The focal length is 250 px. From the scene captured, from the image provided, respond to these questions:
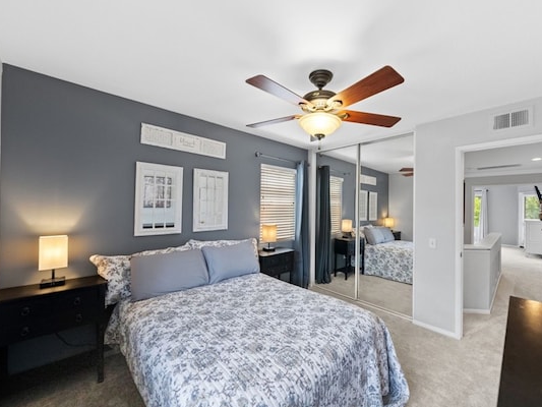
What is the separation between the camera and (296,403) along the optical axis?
1217 mm

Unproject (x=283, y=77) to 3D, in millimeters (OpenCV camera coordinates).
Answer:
(116, -1079, 2191)

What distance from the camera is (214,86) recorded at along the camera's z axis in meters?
2.44

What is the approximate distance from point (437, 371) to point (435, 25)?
2.74 metres

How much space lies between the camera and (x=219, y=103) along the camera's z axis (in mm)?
2798

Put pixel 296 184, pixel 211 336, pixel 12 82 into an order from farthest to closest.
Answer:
pixel 296 184 > pixel 12 82 > pixel 211 336

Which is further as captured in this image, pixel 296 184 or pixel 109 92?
pixel 296 184

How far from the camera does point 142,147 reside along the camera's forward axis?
9.51 feet

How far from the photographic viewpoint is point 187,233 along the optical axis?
3.19 m

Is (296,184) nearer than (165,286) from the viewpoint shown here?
No

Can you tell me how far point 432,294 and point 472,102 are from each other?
2.19 m

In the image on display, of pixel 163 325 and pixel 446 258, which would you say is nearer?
pixel 163 325

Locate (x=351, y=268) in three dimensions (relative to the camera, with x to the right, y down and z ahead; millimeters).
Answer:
(1546, 1229, 4687)

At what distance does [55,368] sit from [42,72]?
2.60 meters

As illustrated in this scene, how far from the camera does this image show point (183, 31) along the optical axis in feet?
5.62

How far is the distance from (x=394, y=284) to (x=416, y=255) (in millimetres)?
1324

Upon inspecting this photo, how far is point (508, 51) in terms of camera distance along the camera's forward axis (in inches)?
66.1

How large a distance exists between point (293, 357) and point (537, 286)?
5.80 meters

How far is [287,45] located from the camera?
1760 mm

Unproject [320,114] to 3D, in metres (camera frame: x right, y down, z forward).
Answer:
(0.38, -0.67, 1.88)

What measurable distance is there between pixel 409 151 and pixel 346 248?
1946 mm

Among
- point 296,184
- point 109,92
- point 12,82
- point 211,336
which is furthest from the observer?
point 296,184

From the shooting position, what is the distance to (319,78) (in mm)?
2012
